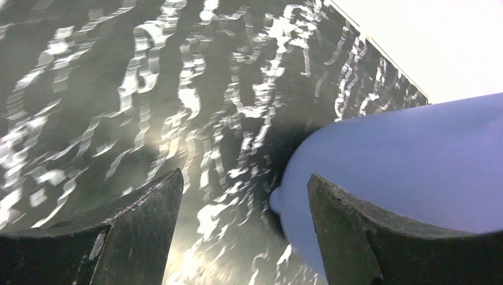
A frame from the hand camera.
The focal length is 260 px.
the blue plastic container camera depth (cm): 15.5
